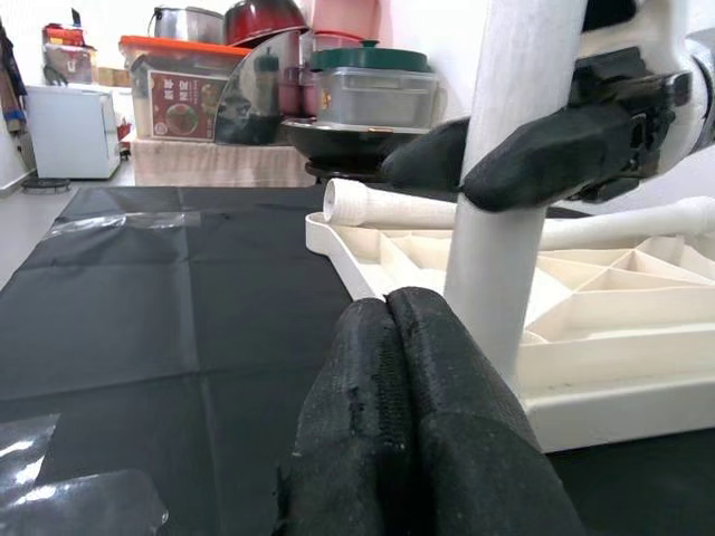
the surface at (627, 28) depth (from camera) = 0.18 meters
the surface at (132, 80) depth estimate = 1.13 meters
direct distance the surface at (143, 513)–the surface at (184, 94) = 1.16 meters
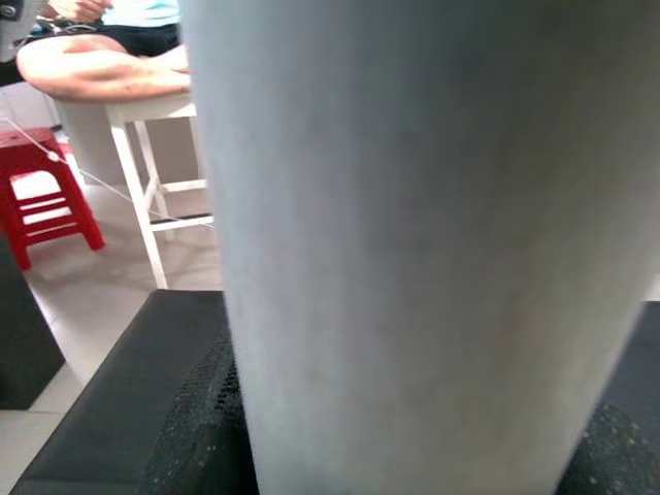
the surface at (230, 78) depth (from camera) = 0.05 meters
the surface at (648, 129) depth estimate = 0.04 meters
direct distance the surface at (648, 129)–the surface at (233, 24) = 0.04 meters
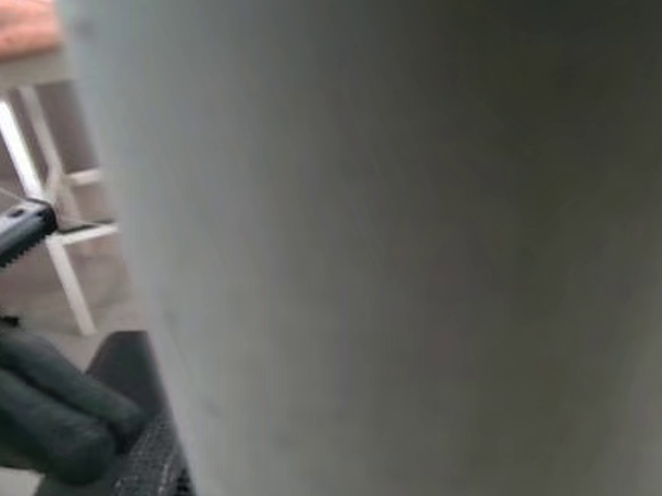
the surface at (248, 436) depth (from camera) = 0.06 meters
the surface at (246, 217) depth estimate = 0.05 meters
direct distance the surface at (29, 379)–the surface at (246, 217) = 0.14 meters
